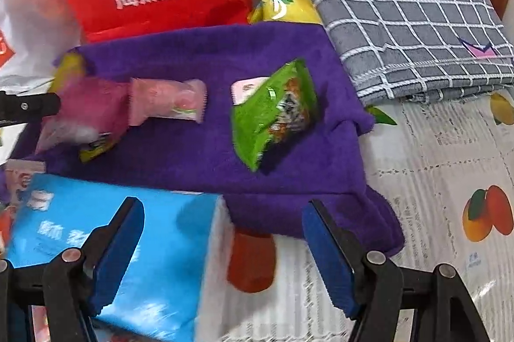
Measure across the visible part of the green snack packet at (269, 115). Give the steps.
Physical size ≈ 8.1 cm
Opposite edges: (233, 145), (312, 82)
Apparent size = √((312 − 233)² + (145 − 82)²) = 101 px
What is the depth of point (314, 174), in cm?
18.7
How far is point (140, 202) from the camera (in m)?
0.11
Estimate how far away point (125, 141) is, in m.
0.25
